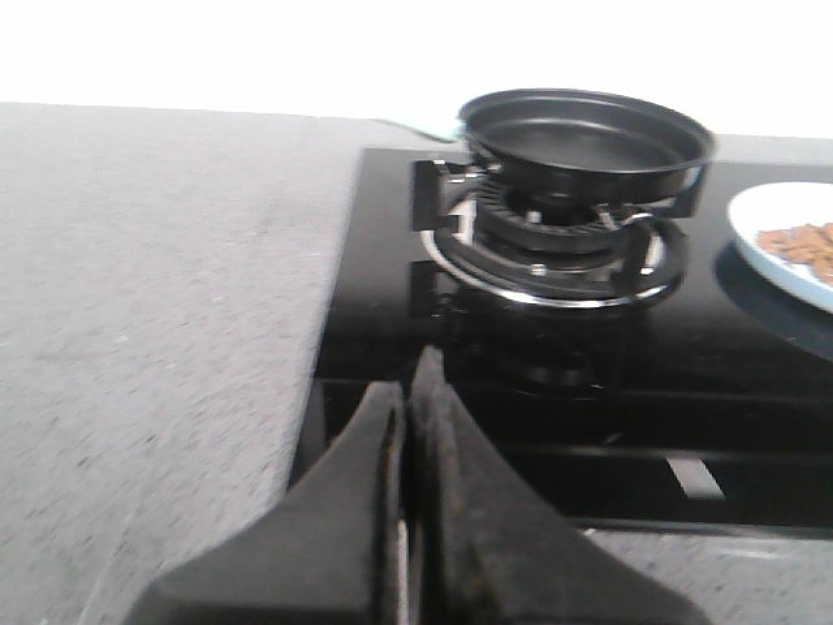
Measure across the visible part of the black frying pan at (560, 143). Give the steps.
True span ~ 15.0 cm
Edges: (470, 146), (713, 146)
Apparent span = 713 - 470 = 243 px
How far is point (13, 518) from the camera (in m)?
0.260
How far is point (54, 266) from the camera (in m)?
0.424
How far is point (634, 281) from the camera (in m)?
0.390
